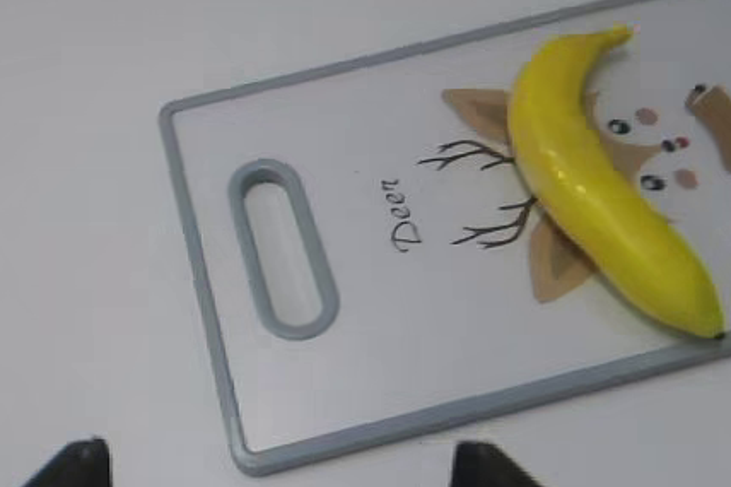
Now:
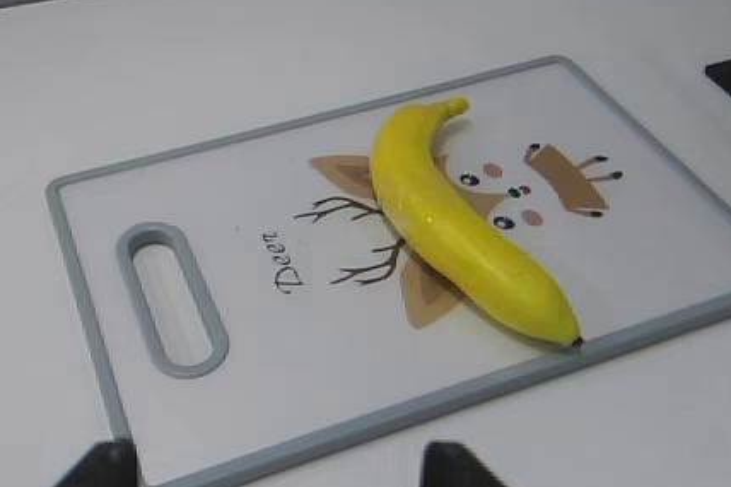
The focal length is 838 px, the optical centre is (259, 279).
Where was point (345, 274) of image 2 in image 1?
[468, 234]
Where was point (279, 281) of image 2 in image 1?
[396, 237]
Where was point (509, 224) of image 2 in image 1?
[658, 185]
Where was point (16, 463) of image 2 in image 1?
[125, 413]
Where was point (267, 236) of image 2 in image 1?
[387, 183]
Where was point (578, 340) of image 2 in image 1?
[720, 335]
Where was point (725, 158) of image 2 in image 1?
out of view
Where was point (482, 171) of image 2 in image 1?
[634, 117]
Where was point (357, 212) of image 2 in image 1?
[488, 160]
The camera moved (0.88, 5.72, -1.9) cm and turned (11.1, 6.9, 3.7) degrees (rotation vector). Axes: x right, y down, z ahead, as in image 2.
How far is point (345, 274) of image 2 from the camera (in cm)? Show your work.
Match in image 1: (468, 234)
Lens distortion: small
Corrected for the turn = (468, 234) rotated by (-11.1, -6.9, -3.7) degrees = (366, 386)
Disparity in y = 386 - 274 = 112 px
Pixels from centre = 386 - 279 = 107 px
Depth = (focal length * move down - pixels from centre * move ahead) / disparity = (838 * 5.72 - 107 * (-1.9)) / 112 = (4793.36 - (-203.3)) / 112 = 4996.66 / 112 = 44.6 cm
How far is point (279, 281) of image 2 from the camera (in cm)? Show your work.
Match in image 1: (396, 237)
Lens distortion: small
Corrected for the turn = (396, 237) rotated by (-11.1, -6.9, -3.7) degrees = (297, 394)
Disparity in y = 394 - 281 = 113 px
Pixels from centre = 394 - 279 = 115 px
Depth = (focal length * move down - pixels from centre * move ahead) / disparity = (838 * 5.72 - 115 * (-1.9)) / 113 = (4793.36 - (-218.5)) / 113 = 5011.86 / 113 = 44.4 cm
